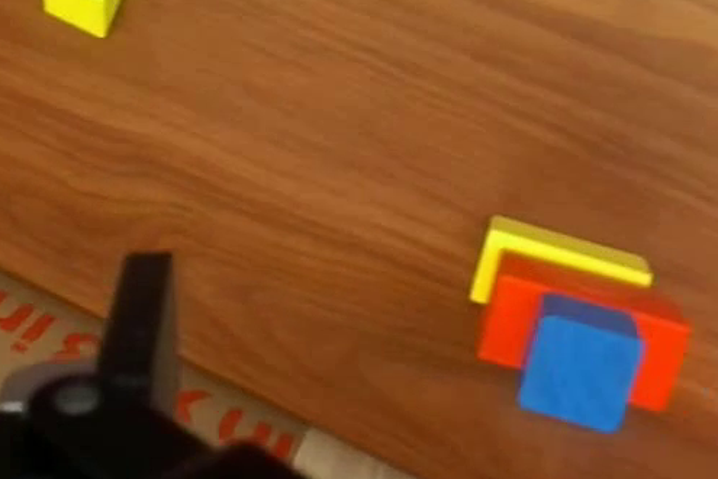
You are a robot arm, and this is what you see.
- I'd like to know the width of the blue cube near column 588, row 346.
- 3.0 centimeters
